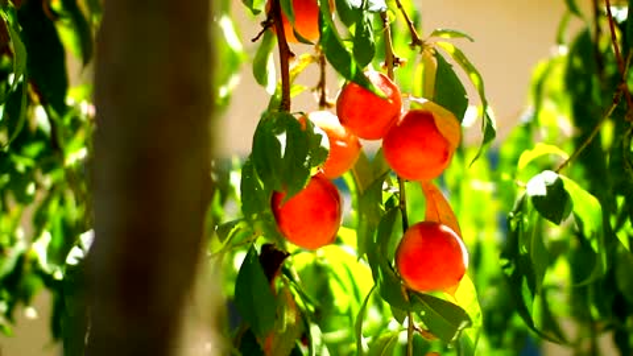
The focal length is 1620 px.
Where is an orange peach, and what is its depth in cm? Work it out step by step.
Position in the image: (309, 214)
Endpoints: (284, 235), (338, 190)
Span in pixels = √((338 - 284)² + (235 - 190)²) = 70 px
Real span ≈ 5.9 cm
Distance from the camera = focal length × real span / span in pixels = 1620 × 5.9 / 70 = 136.5 cm
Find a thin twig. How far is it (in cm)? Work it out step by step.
Position in the image: (594, 132)
Endpoints: (558, 172), (621, 90)
Span in pixels = √((621 - 558)² + (172 - 90)²) = 103 px
Real span ≈ 9.6 cm
Distance from the camera = focal length × real span / span in pixels = 1620 × 9.6 / 103 = 151.0 cm
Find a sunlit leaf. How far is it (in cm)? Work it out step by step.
Position in the image: (482, 94)
Endpoints: (449, 42), (491, 141)
Span in pixels = √((491 - 449)² + (141 - 42)²) = 108 px
Real span ≈ 9.8 cm
Distance from the camera = focal length × real span / span in pixels = 1620 × 9.8 / 108 = 147.0 cm
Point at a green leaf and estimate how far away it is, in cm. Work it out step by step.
Position in the image: (525, 264)
Endpoints: (518, 198), (541, 336)
Span in pixels = √((541 - 518)² + (336 - 198)²) = 140 px
Real span ≈ 12.9 cm
Distance from the camera = focal length × real span / span in pixels = 1620 × 12.9 / 140 = 149.3 cm
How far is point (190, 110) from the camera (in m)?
0.787
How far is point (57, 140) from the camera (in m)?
1.882
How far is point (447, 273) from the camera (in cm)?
136.0
